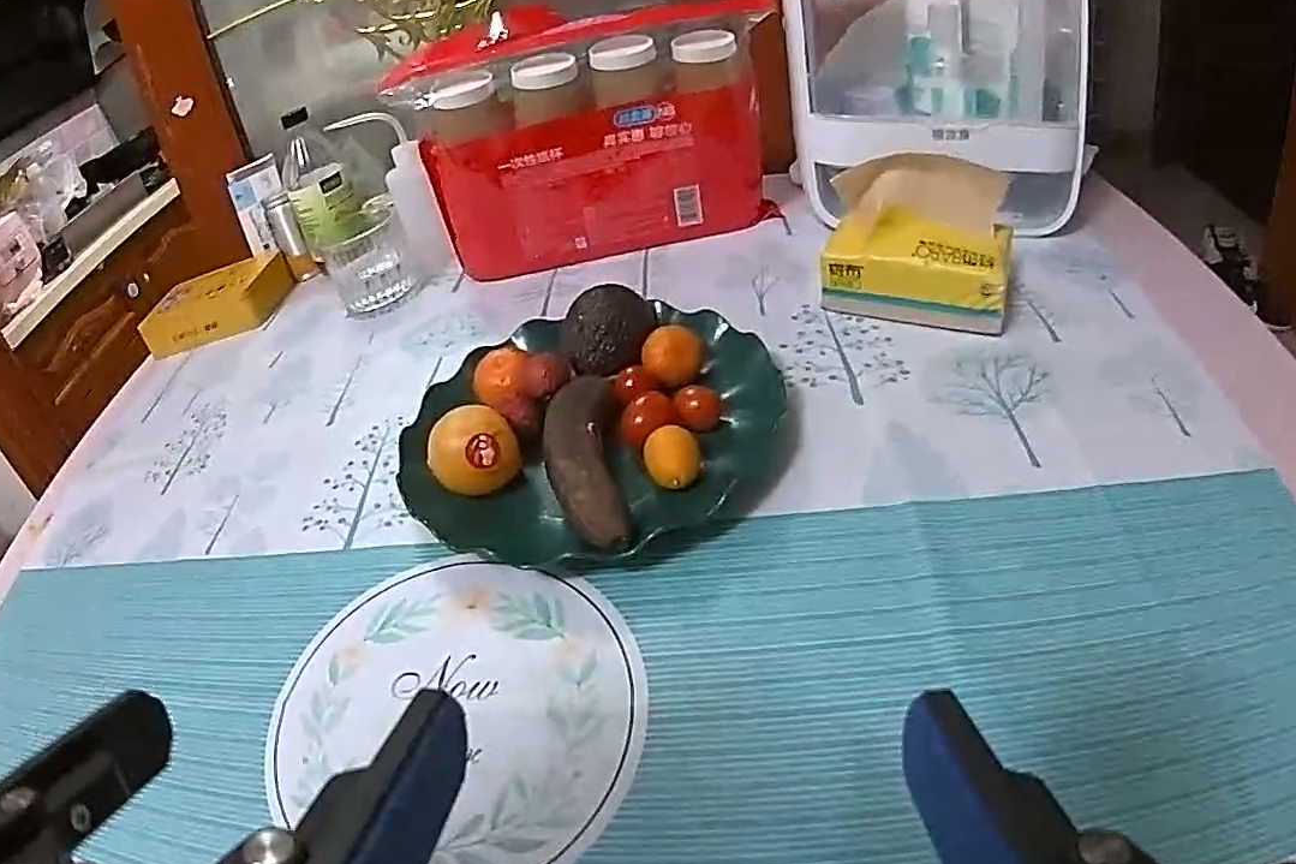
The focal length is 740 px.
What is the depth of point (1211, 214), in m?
2.170
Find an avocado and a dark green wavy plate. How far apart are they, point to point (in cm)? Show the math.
Avocado: pixel (604, 326), depth: about 46.1 cm
Dark green wavy plate: pixel (517, 526), depth: about 40.6 cm
Difference in the image plane: about 13.4 cm
Depth difference = 46.1 - 40.6 = 5.5 cm
Total distance = sqrt(difference in the image plane^2 + depth difference^2) = sqrt(13.4^2 + 5.5^2) = 14.5 cm
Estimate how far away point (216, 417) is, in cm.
56.9
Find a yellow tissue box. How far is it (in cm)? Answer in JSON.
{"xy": [237, 298], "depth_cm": 66.3}
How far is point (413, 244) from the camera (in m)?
0.682
